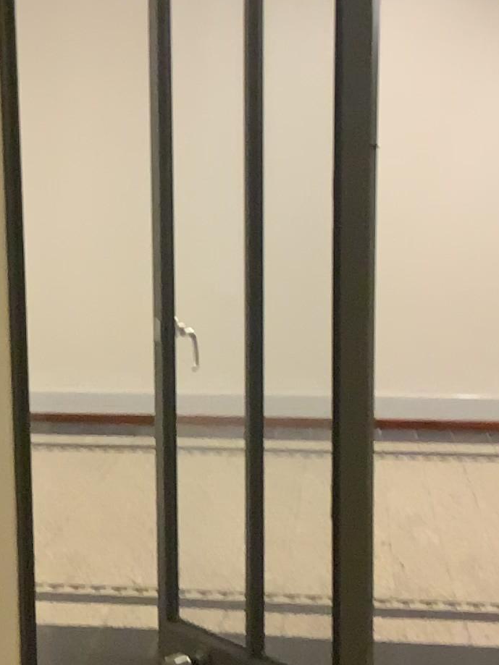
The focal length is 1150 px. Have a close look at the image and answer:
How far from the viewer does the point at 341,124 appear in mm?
2645

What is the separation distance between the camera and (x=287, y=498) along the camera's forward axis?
4.16 metres

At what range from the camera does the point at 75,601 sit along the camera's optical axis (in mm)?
4005

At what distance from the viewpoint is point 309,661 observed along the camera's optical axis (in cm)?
342

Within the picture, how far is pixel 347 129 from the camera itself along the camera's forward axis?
8.69 ft

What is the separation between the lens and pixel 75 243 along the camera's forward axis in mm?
2878

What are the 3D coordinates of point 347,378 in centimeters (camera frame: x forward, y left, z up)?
(279, -23, -11)

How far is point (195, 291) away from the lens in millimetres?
3490

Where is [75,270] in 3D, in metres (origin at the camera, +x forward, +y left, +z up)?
(2.89, 0.44, 0.16)

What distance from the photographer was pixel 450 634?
3794 mm

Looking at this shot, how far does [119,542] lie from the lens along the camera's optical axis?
4240 mm
